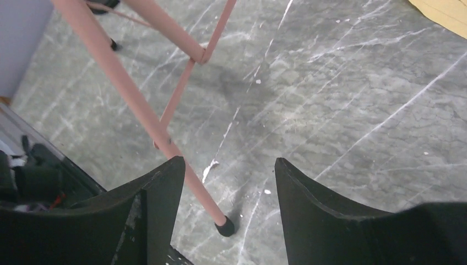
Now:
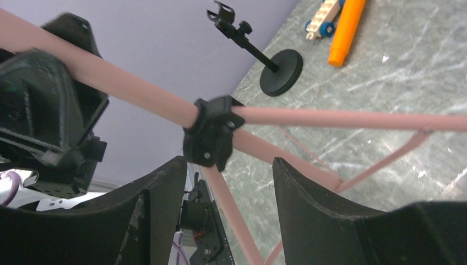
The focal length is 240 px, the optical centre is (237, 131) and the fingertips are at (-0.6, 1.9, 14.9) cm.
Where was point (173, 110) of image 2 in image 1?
out of view
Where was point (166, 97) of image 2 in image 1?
out of view
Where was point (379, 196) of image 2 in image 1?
[237, 56]
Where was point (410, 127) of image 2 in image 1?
out of view
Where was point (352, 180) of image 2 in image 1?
[209, 45]
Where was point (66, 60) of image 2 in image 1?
out of view
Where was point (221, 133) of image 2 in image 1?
out of view
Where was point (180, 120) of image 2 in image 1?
out of view
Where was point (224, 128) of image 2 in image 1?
out of view
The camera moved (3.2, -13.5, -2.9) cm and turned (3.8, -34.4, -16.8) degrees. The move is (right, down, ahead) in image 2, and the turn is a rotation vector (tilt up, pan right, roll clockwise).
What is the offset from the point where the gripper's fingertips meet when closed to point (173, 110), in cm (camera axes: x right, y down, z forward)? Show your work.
Same point in image 1: out of view, so can't triangulate
Depth by eye ≈ 17.2 cm
Right of the camera = (x - centre x) * depth / focal length = (173 - 237) * 17.2 / 240 = -4.6 cm
Down from the camera = (y - centre y) * depth / focal length = (110 - 131) * 17.2 / 240 = -1.5 cm
From the fingertips = (right, down, depth) - fingertips = (-4.6, -1.5, 17.2) - (-0.6, 1.9, 14.9) = (-4.0, -3.4, 2.3) cm
If I closed now, would that point be between the fingertips? no
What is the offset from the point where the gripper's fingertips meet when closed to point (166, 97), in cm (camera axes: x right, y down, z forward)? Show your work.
Same point in image 1: out of view, so can't triangulate
Depth by eye ≈ 16.8 cm
Right of the camera = (x - centre x) * depth / focal length = (166 - 237) * 16.8 / 240 = -5.0 cm
Down from the camera = (y - centre y) * depth / focal length = (97 - 131) * 16.8 / 240 = -2.4 cm
From the fingertips = (right, down, depth) - fingertips = (-5.0, -2.4, 16.8) - (-0.6, 1.9, 14.9) = (-4.4, -4.3, 1.9) cm
If I closed now, would that point be between the fingertips? no
